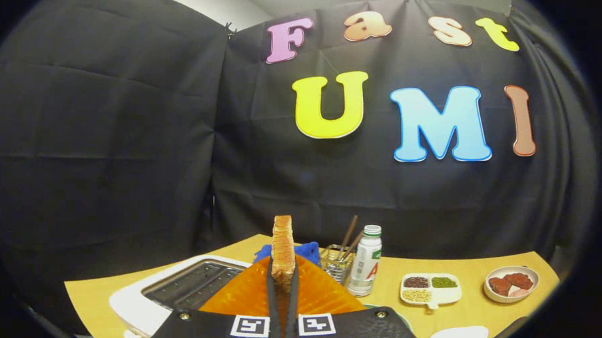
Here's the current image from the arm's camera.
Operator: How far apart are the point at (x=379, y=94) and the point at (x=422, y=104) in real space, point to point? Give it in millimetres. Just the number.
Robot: 168
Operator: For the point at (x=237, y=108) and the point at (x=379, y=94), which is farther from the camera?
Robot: point at (x=237, y=108)
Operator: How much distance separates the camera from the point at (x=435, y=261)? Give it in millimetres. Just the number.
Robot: 546
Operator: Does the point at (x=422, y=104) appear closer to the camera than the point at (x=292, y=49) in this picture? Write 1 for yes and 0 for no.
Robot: 1
